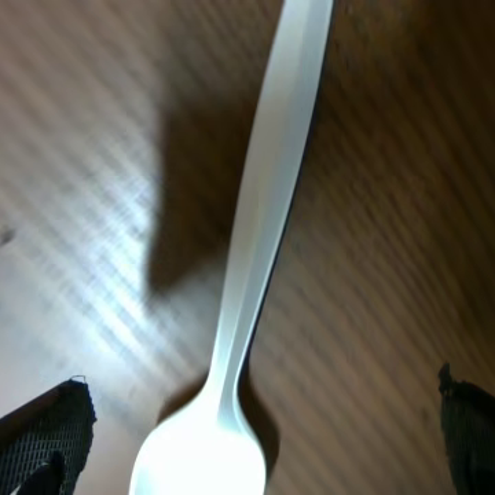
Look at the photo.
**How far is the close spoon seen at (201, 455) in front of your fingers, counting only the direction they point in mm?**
Approx. 20 mm.

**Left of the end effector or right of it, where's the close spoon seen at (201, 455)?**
Left.

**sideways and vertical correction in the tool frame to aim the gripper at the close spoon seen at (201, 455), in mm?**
17 mm left; 41 mm down.

